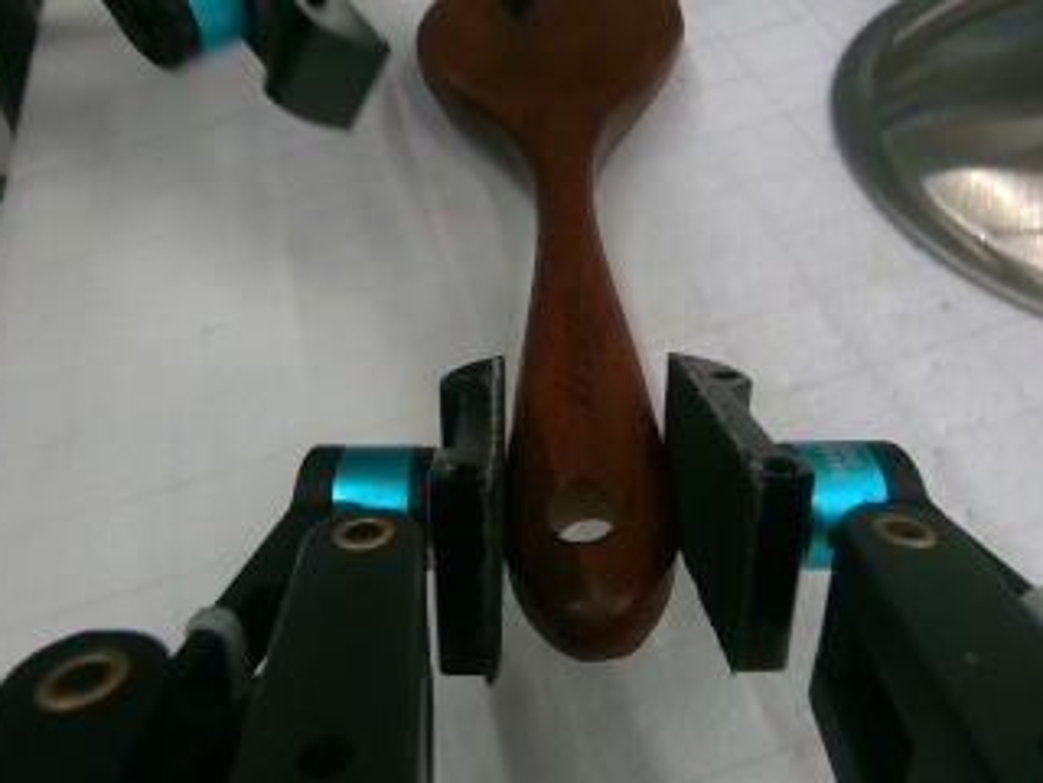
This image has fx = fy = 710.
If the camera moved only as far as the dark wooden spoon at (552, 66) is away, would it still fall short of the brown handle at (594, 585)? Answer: no
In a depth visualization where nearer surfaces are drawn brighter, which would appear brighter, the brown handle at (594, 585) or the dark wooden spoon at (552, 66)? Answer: the brown handle
